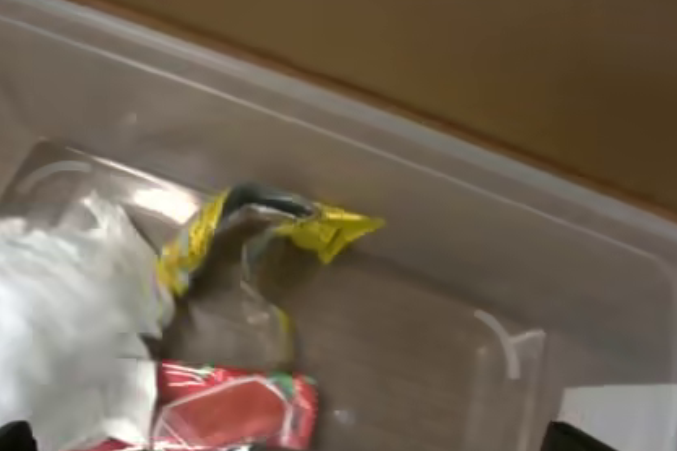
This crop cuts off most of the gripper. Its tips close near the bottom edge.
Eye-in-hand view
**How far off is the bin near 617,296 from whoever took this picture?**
About 8 inches

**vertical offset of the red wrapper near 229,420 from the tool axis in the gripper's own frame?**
4 inches down

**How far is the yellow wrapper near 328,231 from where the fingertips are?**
About 6 inches

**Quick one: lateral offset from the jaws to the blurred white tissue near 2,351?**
4 inches left

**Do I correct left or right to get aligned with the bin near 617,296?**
Right

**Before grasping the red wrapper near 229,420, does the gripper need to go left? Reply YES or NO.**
YES

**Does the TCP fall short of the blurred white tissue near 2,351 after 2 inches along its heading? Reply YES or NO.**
YES

